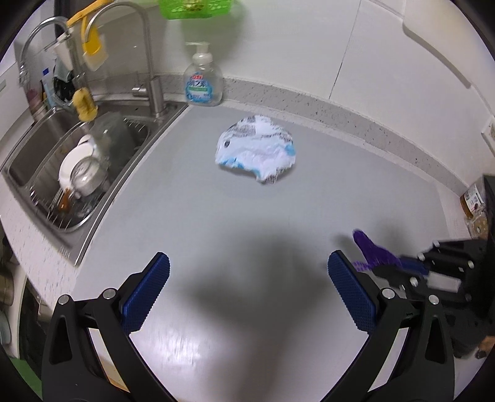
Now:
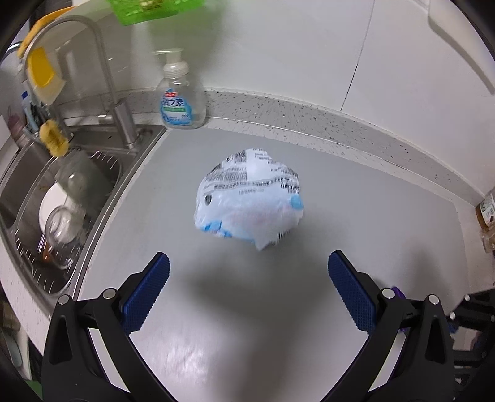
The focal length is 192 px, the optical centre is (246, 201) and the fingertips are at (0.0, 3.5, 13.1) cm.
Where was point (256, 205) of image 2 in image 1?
[261, 148]
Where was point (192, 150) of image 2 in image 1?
[210, 120]
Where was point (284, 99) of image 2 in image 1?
[284, 87]
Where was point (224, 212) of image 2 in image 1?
[238, 152]
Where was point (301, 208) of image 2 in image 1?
[294, 154]
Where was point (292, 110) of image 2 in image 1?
[290, 97]
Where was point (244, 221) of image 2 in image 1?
[252, 158]
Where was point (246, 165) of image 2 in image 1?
[255, 124]
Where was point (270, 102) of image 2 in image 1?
[274, 90]
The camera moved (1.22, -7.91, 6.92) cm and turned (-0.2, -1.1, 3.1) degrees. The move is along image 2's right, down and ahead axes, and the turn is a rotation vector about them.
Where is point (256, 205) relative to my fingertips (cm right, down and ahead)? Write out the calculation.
Match in image 1: (261, 148)
Lens distortion: small
With the camera's turn undone = (261, 148) rotated by (0.2, 1.1, -3.1) degrees = (262, 146)
Parallax in y = 146 - 205 = -59 px
Pixels from centre = 146 - 201 = -55 px
Depth = (focal length * move down - pixels from centre * move ahead) / parallax = (192 * (-7.91) - (-55) * 6.92) / (-59) = (-1518.72 - (-380.6)) / (-59) = -1138.12 / (-59) = 19.3 cm
Right of the camera = (x - centre x) * depth / focal length = (256 - 246) * 19.3 / 192 = 1.0 cm
Down from the camera = (y - centre y) * depth / focal length = (205 - 201) * 19.3 / 192 = 0.4 cm
From the fingertips = (right, down, depth) - fingertips = (1.0, 0.4, 19.3) - (0.0, 3.5, 13.1) = (1.0, -3.1, 6.2) cm
Between the fingers? no
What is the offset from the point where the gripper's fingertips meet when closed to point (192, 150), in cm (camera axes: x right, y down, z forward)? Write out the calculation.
Match in image 1: (210, 120)
Lens distortion: too large to triangulate
Depth by eye ~ 29.1 cm
Right of the camera ~ -8.7 cm
Down from the camera ~ -8.2 cm
From the fingertips = (right, down, depth) - fingertips = (-8.7, -8.2, 29.1) - (0.0, 3.5, 13.1) = (-8.7, -11.7, 16.0) cm
Between the fingers? no
